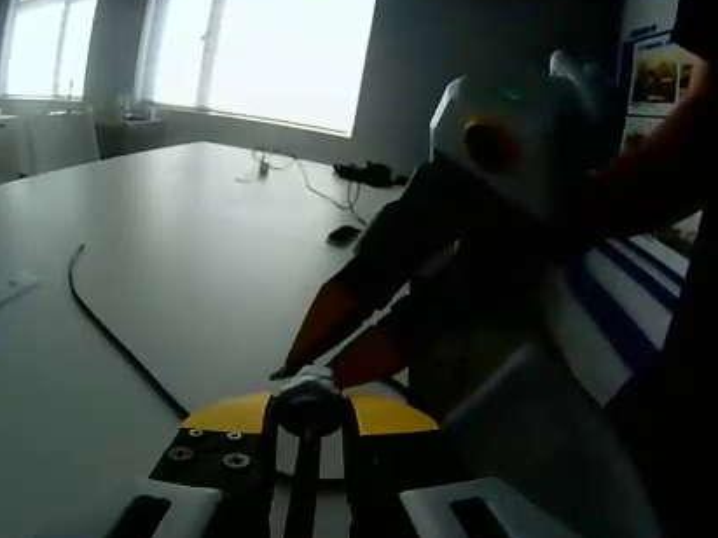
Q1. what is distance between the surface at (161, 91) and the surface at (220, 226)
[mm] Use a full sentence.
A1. Going straight from the surface at (161, 91) to the surface at (220, 226) covers 2371 mm.

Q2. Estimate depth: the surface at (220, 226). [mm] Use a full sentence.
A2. The scene depth at the surface at (220, 226) is 827 mm.

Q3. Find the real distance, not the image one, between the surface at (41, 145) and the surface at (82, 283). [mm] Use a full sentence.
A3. In the real scene, the surface at (41, 145) and the surface at (82, 283) are separated by 1366 mm, point to point.

